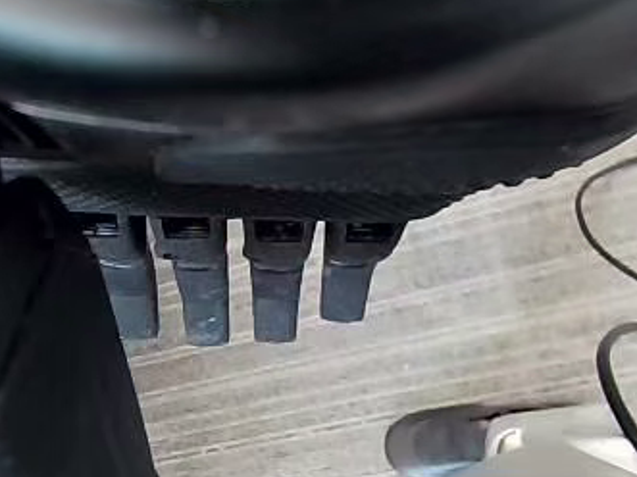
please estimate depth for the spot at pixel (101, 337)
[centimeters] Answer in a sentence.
The spot at pixel (101, 337) has a depth from the camera of 6.0 cm.
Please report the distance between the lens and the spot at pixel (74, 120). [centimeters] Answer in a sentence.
The spot at pixel (74, 120) sits 5.4 cm from the camera.
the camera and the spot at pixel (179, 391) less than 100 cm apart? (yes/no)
Yes
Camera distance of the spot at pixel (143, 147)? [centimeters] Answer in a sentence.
The spot at pixel (143, 147) appears at a camera distance of 6.1 cm.
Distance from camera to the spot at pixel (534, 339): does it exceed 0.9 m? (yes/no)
No
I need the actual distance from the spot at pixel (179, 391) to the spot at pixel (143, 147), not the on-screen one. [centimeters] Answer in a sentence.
The estimated distance from the spot at pixel (143, 147) to the spot at pixel (179, 391) is 71.9 cm.
